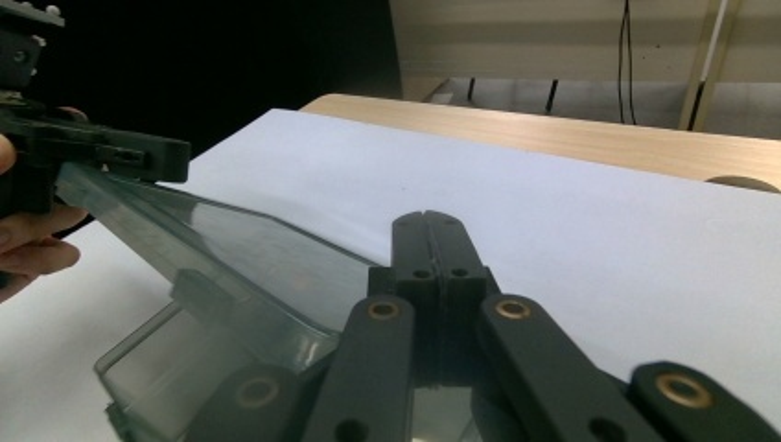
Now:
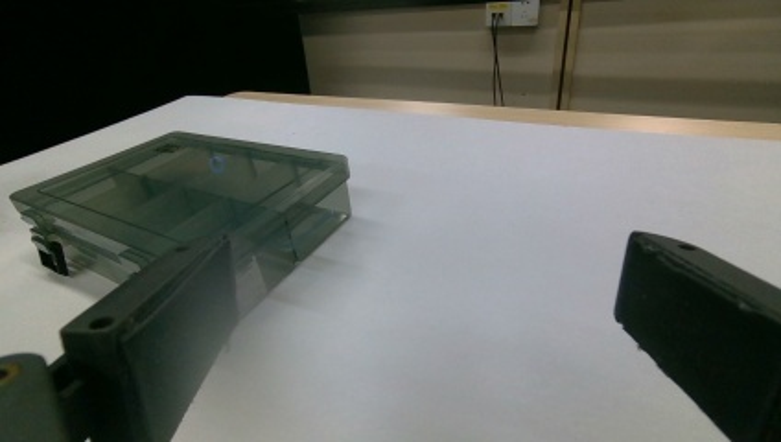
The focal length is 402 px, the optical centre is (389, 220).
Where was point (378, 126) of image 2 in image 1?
[516, 180]
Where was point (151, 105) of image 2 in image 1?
[240, 96]
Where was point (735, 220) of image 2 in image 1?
out of view
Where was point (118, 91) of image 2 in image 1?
[208, 85]
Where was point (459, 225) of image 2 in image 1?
out of view
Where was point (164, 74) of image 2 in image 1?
[251, 61]
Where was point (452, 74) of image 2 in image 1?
[565, 27]
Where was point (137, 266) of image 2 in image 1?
out of view
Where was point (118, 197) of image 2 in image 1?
[204, 364]
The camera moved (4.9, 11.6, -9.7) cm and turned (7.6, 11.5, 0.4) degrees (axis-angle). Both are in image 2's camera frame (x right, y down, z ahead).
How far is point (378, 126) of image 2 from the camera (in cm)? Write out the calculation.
In image 1: (516, 180)
Lens distortion: small
Without the rotation = (516, 180) rotated by (-7.6, -11.5, -0.4) degrees = (431, 234)
Shift in y = 234 - 126 = 108 px
Pixels from centre = 234 - 220 = 14 px
Depth = (focal length × move down - pixels from centre × move ahead) / shift = (402 × 11.6 - 14 × (-9.7)) / 108 = (4663.2 - (-135.8)) / 108 = 4799 / 108 = 44.4 cm
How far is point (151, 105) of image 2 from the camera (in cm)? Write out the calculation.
In image 1: (240, 96)
Lens distortion: small
Without the rotation = (240, 96) rotated by (-7.6, -11.5, -0.4) degrees = (146, 145)
Shift in y = 145 - 105 = 40 px
Pixels from centre = 145 - 220 = -75 px
Depth = (focal length × move down - pixels from centre × move ahead) / shift = (402 × 11.6 - (-75) × (-9.7)) / 40 = (4663.2 - 727.5) / 40 = 3935.7 / 40 = 98.4 cm
